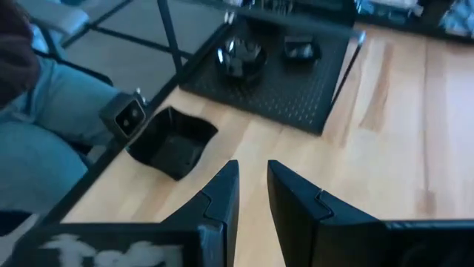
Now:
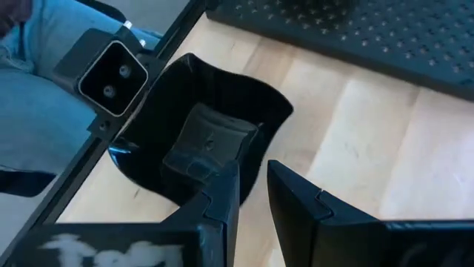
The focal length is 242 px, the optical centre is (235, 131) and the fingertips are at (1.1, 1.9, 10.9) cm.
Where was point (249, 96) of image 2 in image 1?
[199, 127]
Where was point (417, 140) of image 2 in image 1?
[280, 149]
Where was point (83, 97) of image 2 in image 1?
[114, 124]
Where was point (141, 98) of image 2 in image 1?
[141, 127]
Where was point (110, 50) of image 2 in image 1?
[131, 103]
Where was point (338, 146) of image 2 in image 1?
[243, 153]
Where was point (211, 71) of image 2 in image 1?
[181, 116]
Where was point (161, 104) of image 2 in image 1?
[153, 130]
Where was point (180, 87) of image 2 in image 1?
[163, 122]
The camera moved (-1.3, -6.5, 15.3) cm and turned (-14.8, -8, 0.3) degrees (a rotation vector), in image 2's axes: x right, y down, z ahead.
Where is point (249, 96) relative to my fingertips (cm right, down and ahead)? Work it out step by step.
In image 1: (199, 127)
Lens distortion: small
Corrected for the turn = (199, 127) rotated by (14.8, 8, -0.3) degrees = (232, 63)
Disparity in y = 63 - 96 = -33 px
Pixels from centre = 63 - 131 = -68 px
Depth = (focal length * move down - pixels from centre * move ahead) / disparity = (242 * (-6.5) - (-68) * 15.3) / (-33) = (-1573 - (-1040.4)) / (-33) = -532.6 / (-33) = 16.1 cm
Right of the camera = (x - centre x) * depth / focal length = (249 - 235) * 16.1 / 242 = 0.9 cm
Down from the camera = (y - centre y) * depth / focal length = (96 - 131) * 16.1 / 242 = -2.3 cm
Offset = (right, down, depth) - fingertips = (0.9, -2.3, 16.1) - (1.1, 1.9, 10.9) = (-0.2, -4.2, 5.2) cm
Between the fingers? no
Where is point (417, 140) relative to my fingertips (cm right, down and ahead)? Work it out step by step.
In image 1: (280, 149)
Lens distortion: small
Corrected for the turn = (280, 149) rotated by (14.8, 8, -0.3) degrees = (317, 85)
Disparity in x = 317 - 417 = -100 px
Pixels from centre = 317 - 235 = 82 px
Depth = (focal length * move right - pixels from centre * move ahead) / disparity = (242 * (-1.3) - 82 * 15.3) / (-100) = (-314.6 - 1254.6) / (-100) = -1569.2 / (-100) = 15.7 cm
Right of the camera: about 12.0 cm
Down from the camera: about 0.6 cm
Offset = (right, down, depth) - fingertips = (12.0, 0.6, 15.7) - (1.1, 1.9, 10.9) = (10.9, -1.3, 4.8) cm
Between the fingers? no
